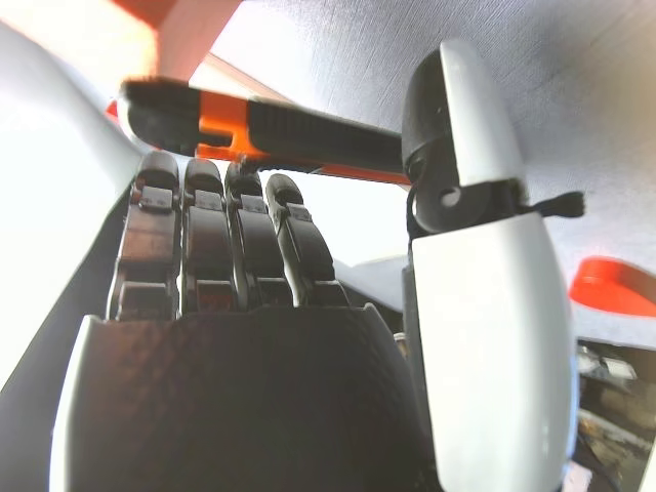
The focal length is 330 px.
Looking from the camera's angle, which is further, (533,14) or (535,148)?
(535,148)

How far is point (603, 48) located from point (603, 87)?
0.015 metres

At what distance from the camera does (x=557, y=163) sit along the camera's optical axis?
14.1 cm

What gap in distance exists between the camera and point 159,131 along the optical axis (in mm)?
98

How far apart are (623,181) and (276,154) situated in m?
0.145

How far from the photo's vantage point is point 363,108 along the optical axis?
164 millimetres

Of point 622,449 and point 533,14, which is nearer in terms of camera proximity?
point 533,14

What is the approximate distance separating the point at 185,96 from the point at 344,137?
0.056m

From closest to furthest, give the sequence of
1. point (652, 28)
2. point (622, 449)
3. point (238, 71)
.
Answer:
1. point (652, 28)
2. point (238, 71)
3. point (622, 449)

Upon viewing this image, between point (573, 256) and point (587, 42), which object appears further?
point (573, 256)

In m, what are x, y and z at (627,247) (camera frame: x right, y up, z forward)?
(0.163, 0.004, 0.171)

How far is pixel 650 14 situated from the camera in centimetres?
7.8

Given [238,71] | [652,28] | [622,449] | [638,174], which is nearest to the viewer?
[652,28]

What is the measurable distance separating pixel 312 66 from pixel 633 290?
217 mm

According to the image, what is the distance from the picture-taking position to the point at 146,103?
0.093 metres

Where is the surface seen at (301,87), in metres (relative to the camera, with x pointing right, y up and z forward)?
(-0.015, 0.088, 0.170)

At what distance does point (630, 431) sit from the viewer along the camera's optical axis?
1279 mm

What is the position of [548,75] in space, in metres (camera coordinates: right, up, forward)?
(0.074, 0.061, 0.106)

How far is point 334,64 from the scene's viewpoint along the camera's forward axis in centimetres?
14.4

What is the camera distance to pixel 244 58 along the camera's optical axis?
0.552 feet

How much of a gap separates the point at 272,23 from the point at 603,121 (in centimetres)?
13.7

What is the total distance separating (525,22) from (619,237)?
0.134 metres

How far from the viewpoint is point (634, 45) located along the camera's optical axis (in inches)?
3.39
